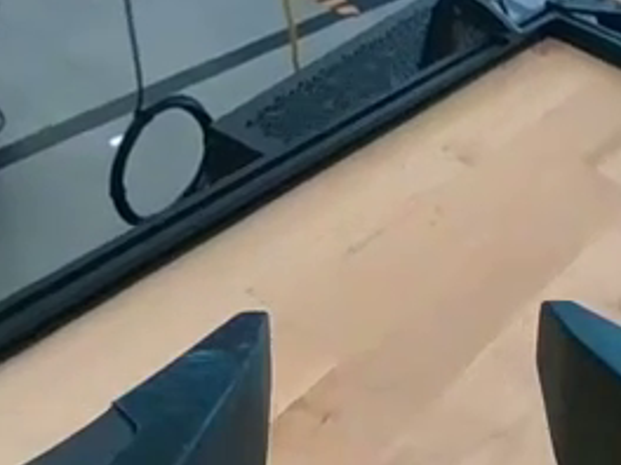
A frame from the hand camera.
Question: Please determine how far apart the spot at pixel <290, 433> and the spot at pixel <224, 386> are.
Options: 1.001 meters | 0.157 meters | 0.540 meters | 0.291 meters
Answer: 0.291 meters

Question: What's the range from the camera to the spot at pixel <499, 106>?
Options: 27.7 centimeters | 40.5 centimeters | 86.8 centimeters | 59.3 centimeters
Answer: 59.3 centimeters

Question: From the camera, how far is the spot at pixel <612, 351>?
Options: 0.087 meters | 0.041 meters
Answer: 0.087 meters

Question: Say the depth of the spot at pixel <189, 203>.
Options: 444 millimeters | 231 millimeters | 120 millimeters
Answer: 444 millimeters

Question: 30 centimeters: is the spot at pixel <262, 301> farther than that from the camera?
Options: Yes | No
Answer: Yes

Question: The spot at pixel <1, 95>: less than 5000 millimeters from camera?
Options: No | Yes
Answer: Yes

